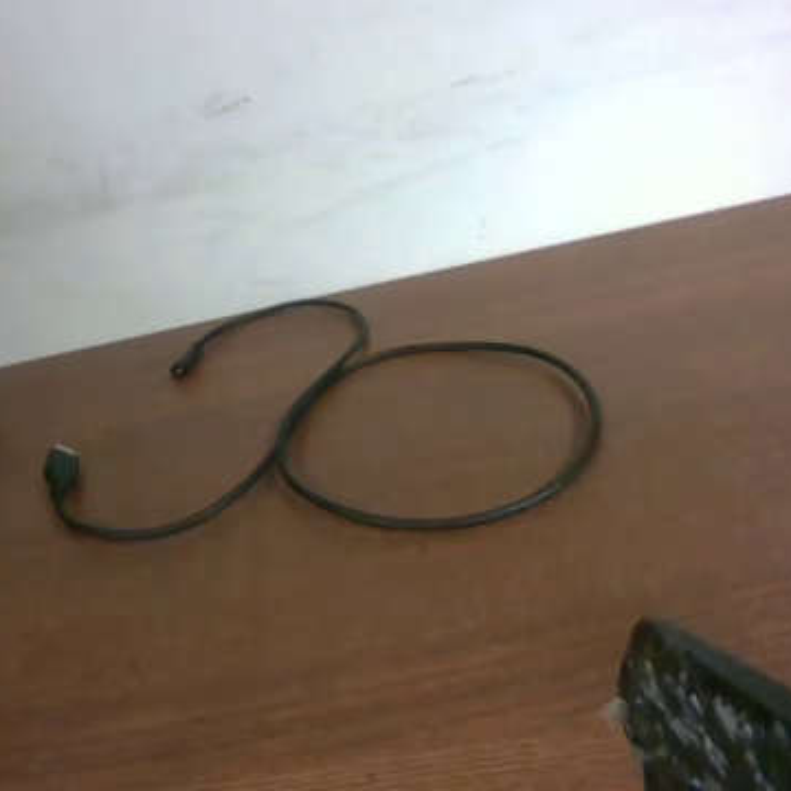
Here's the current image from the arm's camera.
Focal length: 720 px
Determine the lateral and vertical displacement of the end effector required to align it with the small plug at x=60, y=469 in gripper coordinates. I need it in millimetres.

Left by 150 mm, down by 169 mm.

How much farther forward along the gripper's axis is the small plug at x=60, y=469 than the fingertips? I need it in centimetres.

31.8 cm.

